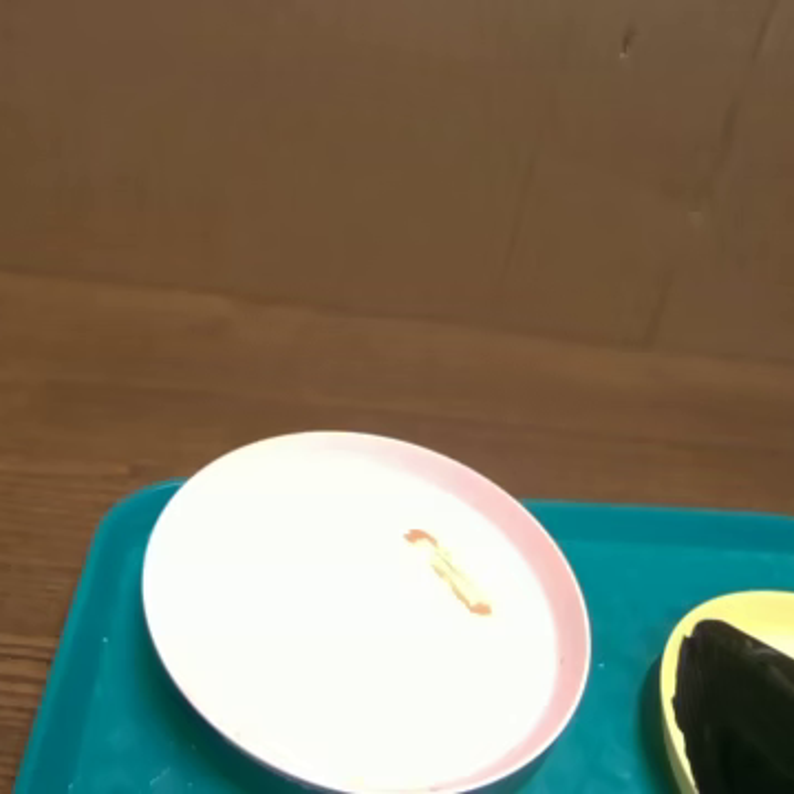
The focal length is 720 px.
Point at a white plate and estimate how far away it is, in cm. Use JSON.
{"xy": [365, 603], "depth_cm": 32.0}
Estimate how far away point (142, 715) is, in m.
0.265
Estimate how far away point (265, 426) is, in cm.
44.2
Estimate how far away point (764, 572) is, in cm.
38.0
